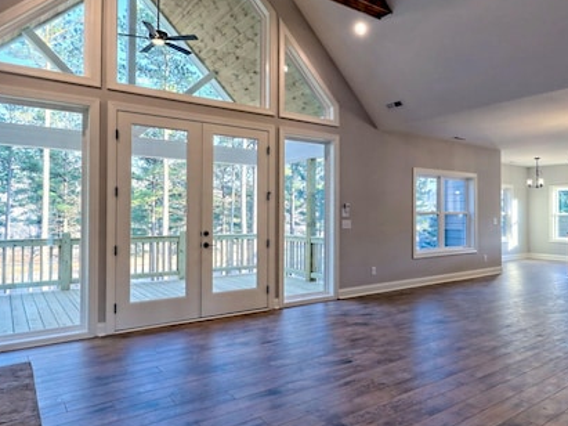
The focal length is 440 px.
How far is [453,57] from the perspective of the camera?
499 centimetres

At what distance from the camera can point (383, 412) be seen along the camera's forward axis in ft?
8.81

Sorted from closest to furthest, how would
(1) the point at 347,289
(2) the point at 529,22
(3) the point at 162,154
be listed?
(2) the point at 529,22 < (3) the point at 162,154 < (1) the point at 347,289

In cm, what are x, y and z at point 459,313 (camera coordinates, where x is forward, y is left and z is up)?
(521, -218, -124)

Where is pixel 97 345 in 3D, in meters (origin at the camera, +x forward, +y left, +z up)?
(4.37, 1.74, -1.25)

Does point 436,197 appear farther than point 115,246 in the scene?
Yes

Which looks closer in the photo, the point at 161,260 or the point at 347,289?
the point at 161,260

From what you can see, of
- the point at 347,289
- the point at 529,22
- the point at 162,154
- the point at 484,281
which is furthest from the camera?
the point at 484,281

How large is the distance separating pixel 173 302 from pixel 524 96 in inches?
187

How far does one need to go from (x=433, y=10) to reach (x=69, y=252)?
15.8 feet

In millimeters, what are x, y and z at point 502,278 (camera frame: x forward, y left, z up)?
(7930, -4176, -1257)

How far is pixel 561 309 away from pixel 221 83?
5.21 metres

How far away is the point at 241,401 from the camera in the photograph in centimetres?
296

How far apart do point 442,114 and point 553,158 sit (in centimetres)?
582

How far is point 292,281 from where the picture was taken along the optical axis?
25.3 feet

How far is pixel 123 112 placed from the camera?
4.77 m

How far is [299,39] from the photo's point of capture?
6.03 meters

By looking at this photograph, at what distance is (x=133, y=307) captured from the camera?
485cm

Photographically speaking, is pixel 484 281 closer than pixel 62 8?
No

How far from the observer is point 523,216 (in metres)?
11.8

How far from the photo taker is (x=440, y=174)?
7721 mm

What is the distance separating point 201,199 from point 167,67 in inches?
61.6

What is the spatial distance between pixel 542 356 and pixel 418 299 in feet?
8.44
